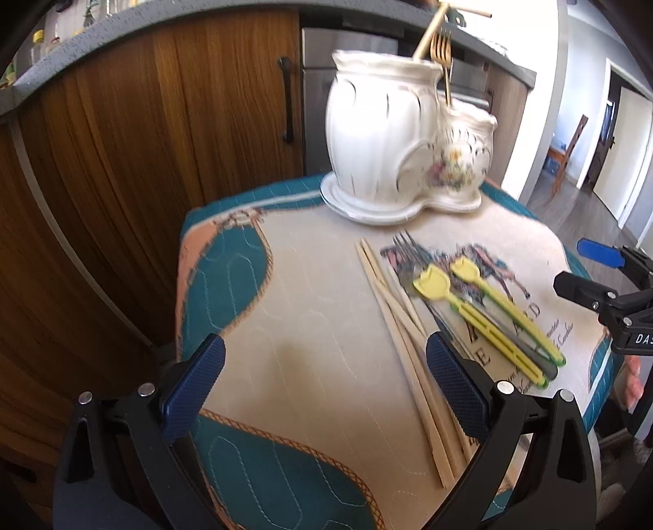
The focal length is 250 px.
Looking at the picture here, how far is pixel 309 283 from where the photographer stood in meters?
0.182

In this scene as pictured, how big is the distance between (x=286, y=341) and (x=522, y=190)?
1264 mm

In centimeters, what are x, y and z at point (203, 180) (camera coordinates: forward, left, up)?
(35.6, 19.4, 14.0)

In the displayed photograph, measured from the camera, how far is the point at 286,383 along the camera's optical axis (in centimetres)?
13.3

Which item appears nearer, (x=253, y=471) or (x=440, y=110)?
(x=253, y=471)

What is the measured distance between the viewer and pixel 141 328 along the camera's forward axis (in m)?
0.470

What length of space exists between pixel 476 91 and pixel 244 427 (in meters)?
0.854

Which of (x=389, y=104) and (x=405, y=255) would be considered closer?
(x=389, y=104)

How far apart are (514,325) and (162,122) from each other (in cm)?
46.7

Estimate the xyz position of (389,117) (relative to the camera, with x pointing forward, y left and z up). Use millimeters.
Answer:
(141, -44, 100)

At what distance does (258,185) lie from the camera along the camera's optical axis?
1.366ft

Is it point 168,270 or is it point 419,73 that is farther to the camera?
point 168,270

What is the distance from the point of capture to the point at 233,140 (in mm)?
339

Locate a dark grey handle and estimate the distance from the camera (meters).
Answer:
(526, 350), 0.138 meters

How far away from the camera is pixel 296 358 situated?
0.472 ft

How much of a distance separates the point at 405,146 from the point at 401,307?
0.114 metres

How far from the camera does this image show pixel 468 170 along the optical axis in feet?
0.620

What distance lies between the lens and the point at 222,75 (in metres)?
0.256
